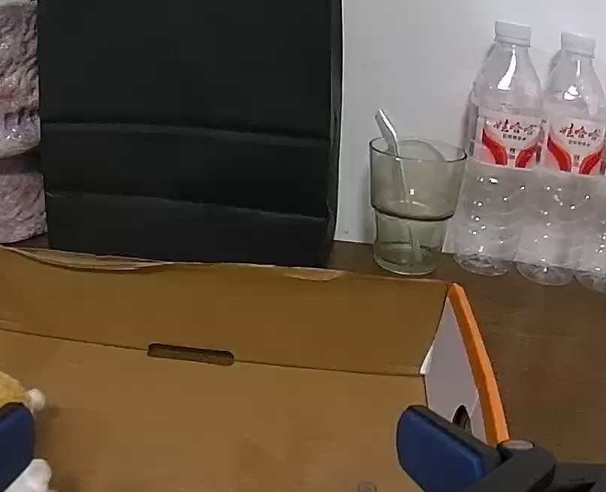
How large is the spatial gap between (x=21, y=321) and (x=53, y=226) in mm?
134

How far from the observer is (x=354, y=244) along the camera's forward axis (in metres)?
0.548

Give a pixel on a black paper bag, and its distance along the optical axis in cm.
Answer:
[191,74], 40.9 cm

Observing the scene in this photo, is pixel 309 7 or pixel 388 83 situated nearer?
pixel 309 7

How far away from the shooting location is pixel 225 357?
361 millimetres

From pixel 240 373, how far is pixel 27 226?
12.10 inches

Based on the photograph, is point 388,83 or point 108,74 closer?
point 108,74

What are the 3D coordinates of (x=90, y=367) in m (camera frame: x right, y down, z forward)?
(-0.139, 0.080, 0.342)

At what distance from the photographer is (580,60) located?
424 mm

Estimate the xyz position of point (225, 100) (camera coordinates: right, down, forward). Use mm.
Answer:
(-57, -111, 412)

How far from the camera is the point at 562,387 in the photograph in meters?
0.353

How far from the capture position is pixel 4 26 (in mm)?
425

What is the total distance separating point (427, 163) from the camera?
435 mm

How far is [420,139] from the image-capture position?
515mm

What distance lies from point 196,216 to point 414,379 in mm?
219

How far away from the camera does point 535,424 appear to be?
31.8 cm

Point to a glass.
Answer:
(412,205)

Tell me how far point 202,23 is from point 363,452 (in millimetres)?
318

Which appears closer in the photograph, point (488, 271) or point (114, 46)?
point (114, 46)
